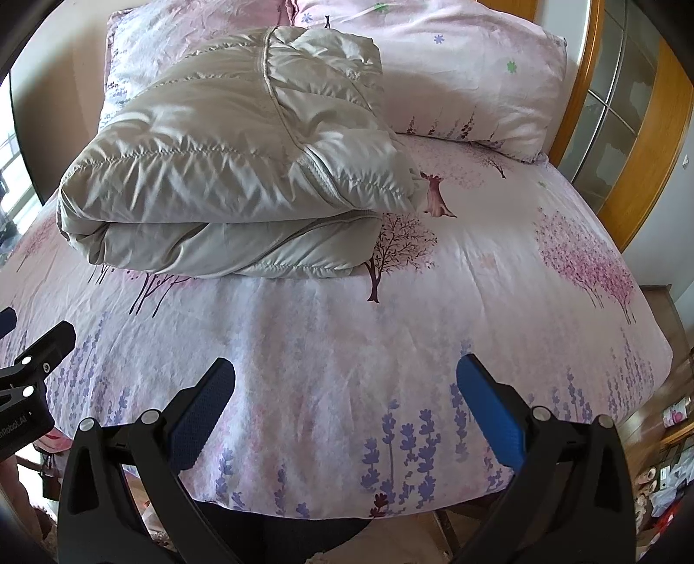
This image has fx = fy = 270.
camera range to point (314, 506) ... 104 mm
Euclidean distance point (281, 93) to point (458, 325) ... 206 mm
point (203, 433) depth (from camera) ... 73 mm
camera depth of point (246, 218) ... 141 mm
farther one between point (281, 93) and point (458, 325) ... Point (458, 325)
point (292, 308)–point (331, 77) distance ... 175 mm
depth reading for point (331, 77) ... 157 mm
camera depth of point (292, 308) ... 181 mm
